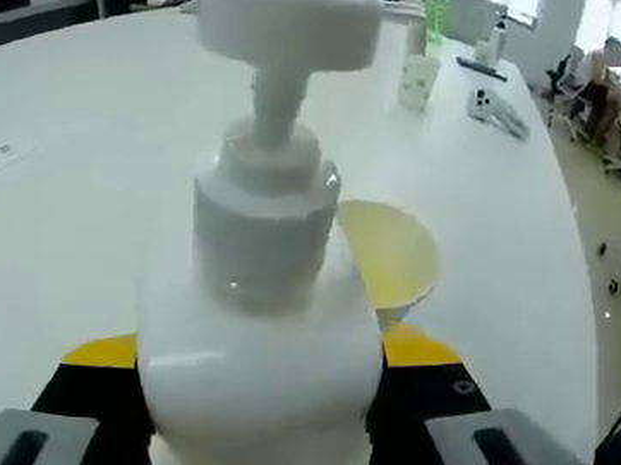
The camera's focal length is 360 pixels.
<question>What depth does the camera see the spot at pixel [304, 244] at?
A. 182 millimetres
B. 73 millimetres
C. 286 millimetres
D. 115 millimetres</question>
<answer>B</answer>
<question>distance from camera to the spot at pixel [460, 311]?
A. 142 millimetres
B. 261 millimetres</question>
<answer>B</answer>
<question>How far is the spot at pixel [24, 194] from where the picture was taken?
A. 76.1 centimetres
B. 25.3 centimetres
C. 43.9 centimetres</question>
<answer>B</answer>
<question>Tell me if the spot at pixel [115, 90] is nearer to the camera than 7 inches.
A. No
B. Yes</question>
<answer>A</answer>
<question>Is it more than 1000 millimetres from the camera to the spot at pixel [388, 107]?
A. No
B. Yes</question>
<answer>A</answer>
